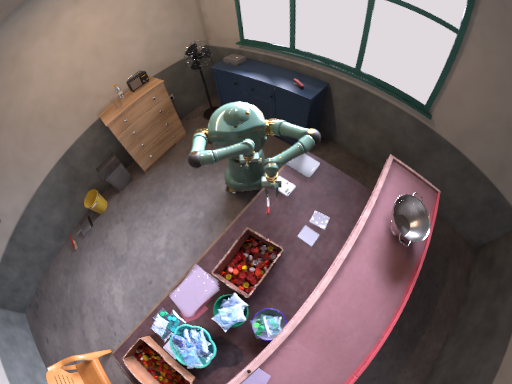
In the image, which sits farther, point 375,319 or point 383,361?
point 383,361

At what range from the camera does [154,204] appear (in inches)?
83.46

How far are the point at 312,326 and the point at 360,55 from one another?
6.359 ft

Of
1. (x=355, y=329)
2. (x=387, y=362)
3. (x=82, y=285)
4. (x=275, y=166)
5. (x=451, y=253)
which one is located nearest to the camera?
(x=355, y=329)

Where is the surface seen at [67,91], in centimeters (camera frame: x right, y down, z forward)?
(-200.7, -107.0, 120.1)

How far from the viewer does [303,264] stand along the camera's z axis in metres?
1.079

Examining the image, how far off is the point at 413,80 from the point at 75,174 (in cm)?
376.0

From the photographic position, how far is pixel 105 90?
5.239 ft

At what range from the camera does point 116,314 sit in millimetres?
1490

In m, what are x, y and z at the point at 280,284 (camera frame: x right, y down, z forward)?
(0.140, 0.528, 1.035)

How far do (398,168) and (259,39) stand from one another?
6.493 ft

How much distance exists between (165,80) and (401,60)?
2.709 m

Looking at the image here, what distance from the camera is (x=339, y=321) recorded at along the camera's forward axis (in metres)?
0.643

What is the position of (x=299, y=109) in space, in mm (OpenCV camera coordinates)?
(429, -814, 1796)

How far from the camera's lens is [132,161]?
8.187 ft

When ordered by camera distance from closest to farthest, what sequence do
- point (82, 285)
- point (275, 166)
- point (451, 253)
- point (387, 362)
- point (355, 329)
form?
point (355, 329), point (275, 166), point (387, 362), point (451, 253), point (82, 285)

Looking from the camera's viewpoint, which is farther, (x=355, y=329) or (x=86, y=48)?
(x=86, y=48)

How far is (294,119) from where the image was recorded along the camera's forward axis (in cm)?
195.3

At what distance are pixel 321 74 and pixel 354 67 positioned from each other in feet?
1.294

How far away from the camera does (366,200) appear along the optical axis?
1.233 m

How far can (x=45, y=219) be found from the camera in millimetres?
1543

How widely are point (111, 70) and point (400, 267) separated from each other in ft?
9.893

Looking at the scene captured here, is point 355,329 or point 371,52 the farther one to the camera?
point 371,52
